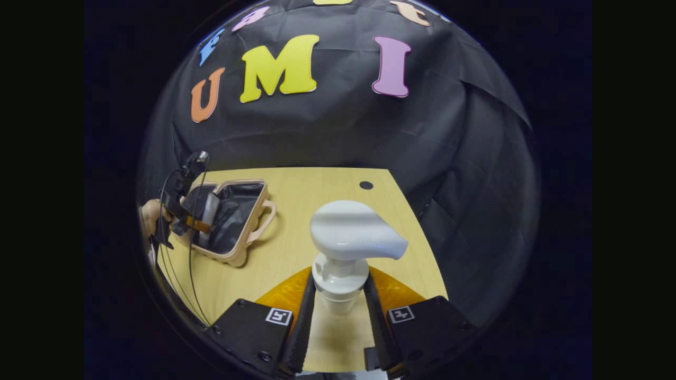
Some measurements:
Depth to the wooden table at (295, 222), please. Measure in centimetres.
Estimated at 48.9 cm.
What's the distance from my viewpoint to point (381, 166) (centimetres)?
Point (381, 166) sits about 78.1 cm away.
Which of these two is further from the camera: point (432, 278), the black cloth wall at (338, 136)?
The black cloth wall at (338, 136) sits farther back.
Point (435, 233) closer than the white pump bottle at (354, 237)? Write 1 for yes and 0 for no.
0
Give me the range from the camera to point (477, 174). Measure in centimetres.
It's about 62.9 cm away.
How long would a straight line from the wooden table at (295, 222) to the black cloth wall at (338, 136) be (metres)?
approx 0.436 m
